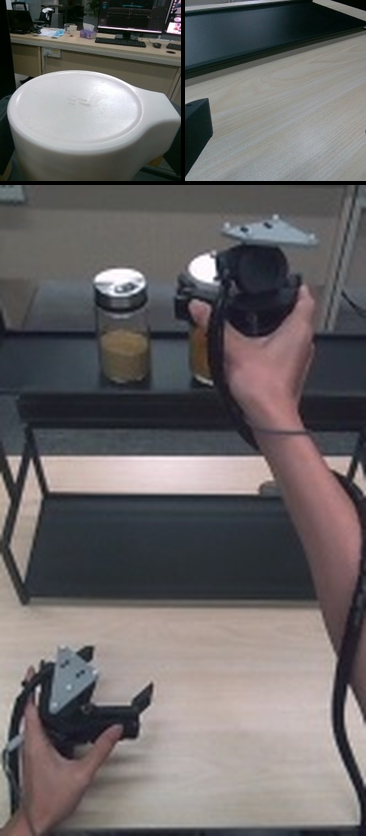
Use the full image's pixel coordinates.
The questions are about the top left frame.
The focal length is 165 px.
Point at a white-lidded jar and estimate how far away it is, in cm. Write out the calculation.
Position in the image: (86, 113)
Endpoints: (10, 125), (179, 125)
Size in pixels = 179 - 10 = 169 px
True size ≈ 7.0 cm
Depth = focal length * true size / size in pixels = 165 * 7.0 / 169 = 6.8 cm
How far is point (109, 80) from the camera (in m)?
0.09
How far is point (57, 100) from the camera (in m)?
0.07
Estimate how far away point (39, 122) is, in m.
0.06
